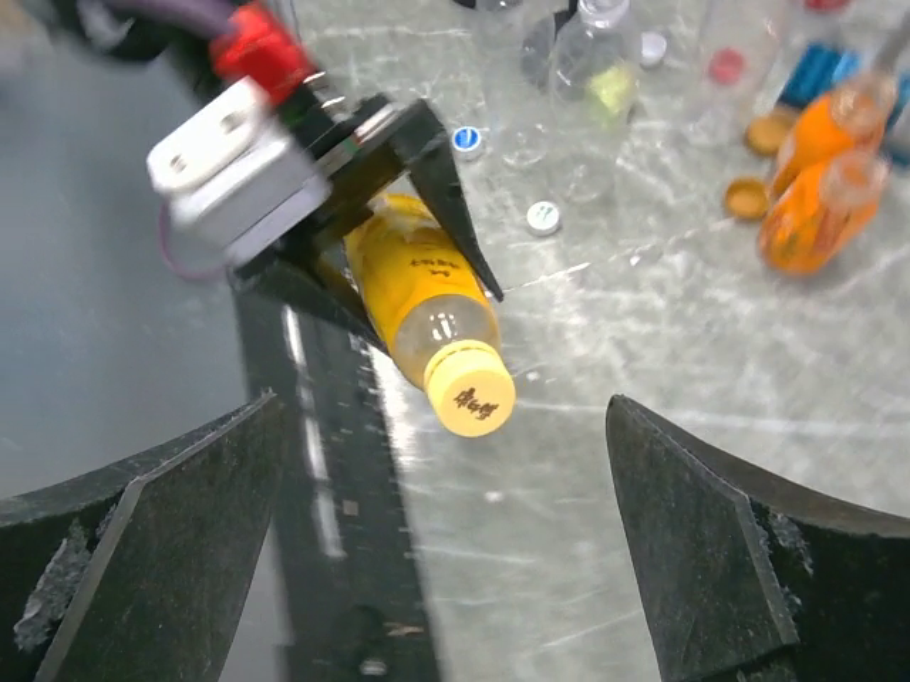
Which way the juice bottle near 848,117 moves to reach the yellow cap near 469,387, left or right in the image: left.
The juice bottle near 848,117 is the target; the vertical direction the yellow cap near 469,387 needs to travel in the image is up.
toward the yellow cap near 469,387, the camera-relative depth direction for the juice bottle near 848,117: closer
